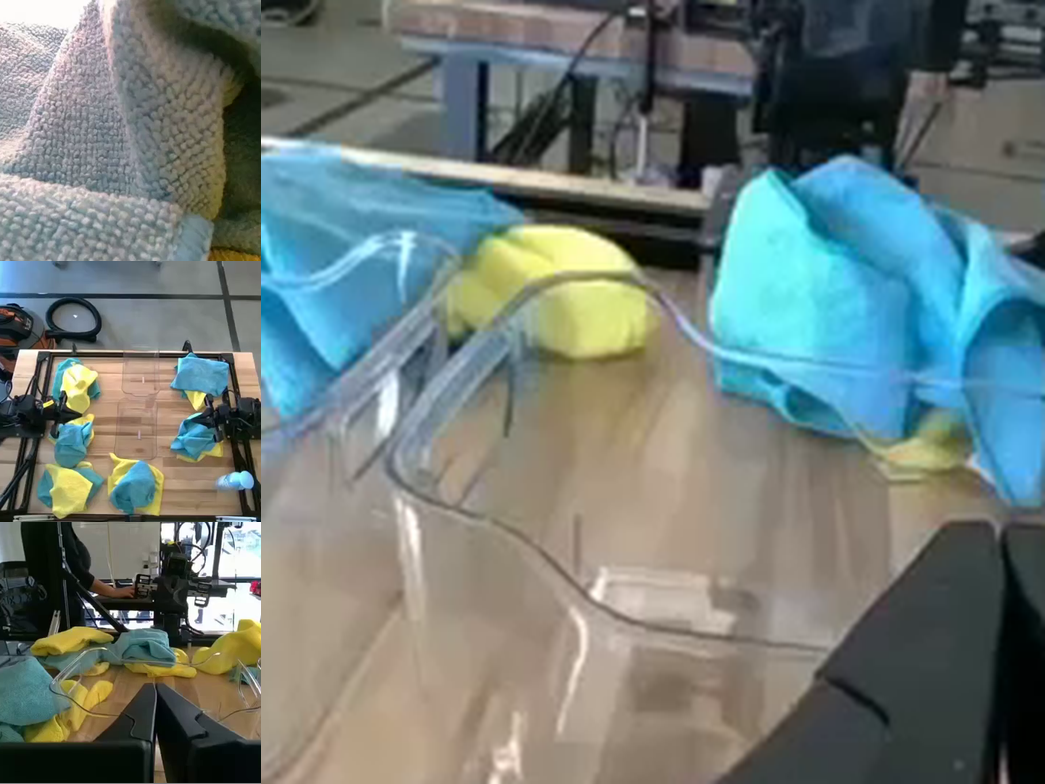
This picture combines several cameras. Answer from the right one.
The camera is separated from point [487, 325] by 22.5 inches.
Measured from the camera, point [605, 698] is 15.3 inches away.
The distance from point [917, 470] to point [502, 504] is 7.1 inches.
Of point [502, 504] and point [590, 276], the camera is farther from point [590, 276].
The range from the camera to point [532, 751] is 14.4 inches.
The 3D distance between point [590, 276] and point [902, 382] comes to 6.6 inches.
The estimated depth of point [902, 382] from the camera is 21.2 inches.
